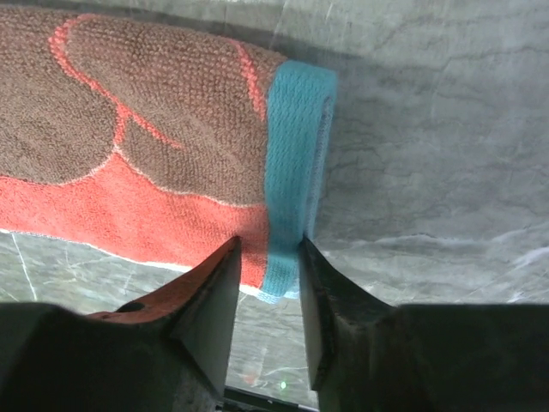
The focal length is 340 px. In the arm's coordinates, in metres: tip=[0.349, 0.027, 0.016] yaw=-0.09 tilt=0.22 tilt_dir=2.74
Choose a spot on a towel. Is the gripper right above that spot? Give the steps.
Towel: at (157, 142)
Spot straight below the gripper: (269, 246)
Gap right in the picture: about -0.036 m
Gap up in the picture: about 0.053 m
Picture right, in the arm's axes = (cos(yaw), sin(yaw)) = (cos(-0.09), sin(-0.09)) = (0.996, -0.090)
Picture up, in the arm's axes = (-sin(yaw), cos(yaw)) = (0.090, 0.996)
Move = gap right * picture right + gap up * picture up = -0.036 * (0.996, -0.090) + 0.053 * (0.090, 0.996) = (-0.031, 0.056) m
Target = tip + move = (0.349, 0.027) + (-0.031, 0.056) = (0.318, 0.083) m
Length of the move = sqrt((-0.031)^2 + 0.056^2) = 0.064 m
Lined up (within 0.02 m)? 0.064 >= 0.02, so no
